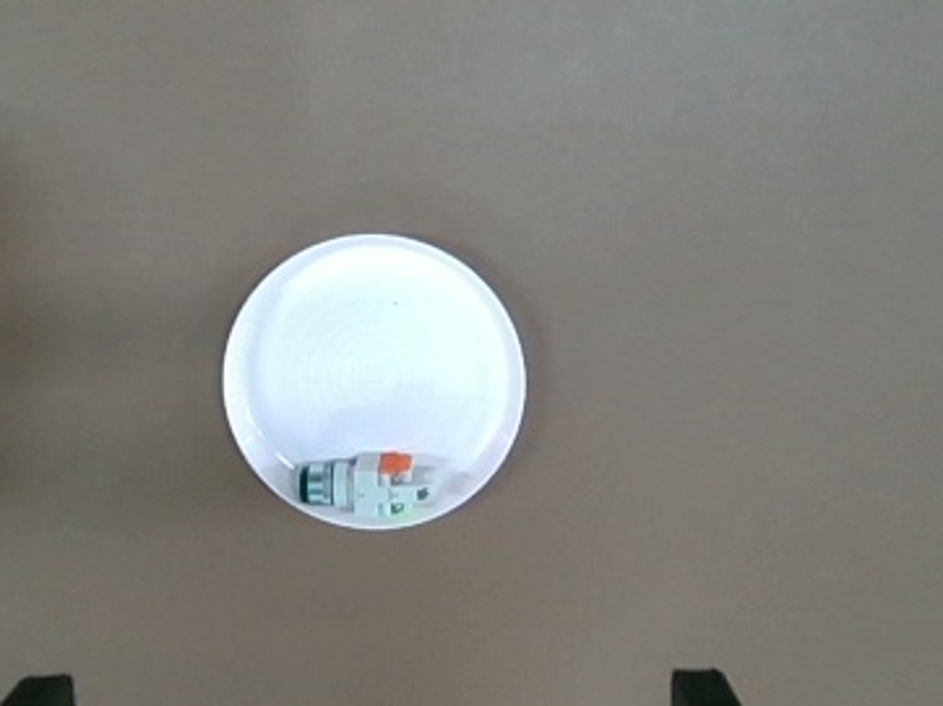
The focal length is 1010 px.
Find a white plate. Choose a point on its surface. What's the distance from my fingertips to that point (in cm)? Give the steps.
Where the fingertips would meet: pixel (374, 688), depth ≈ 16.4 cm
White plate: pixel (373, 345), depth ≈ 62.0 cm
Ahead = object depth - fingertip depth = 62.0 - 16.4 = 45.6 cm
Right of the fingertips ≈ -3.1 cm
Down from the fingertips ≈ -4.5 cm
Total distance = √(ahead² + right² + down²) = √(45.6² + (-3.1)² + (-4.5)²) = 45.9 cm
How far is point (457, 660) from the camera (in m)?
0.663
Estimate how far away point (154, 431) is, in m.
0.642
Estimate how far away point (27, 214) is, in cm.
62.1
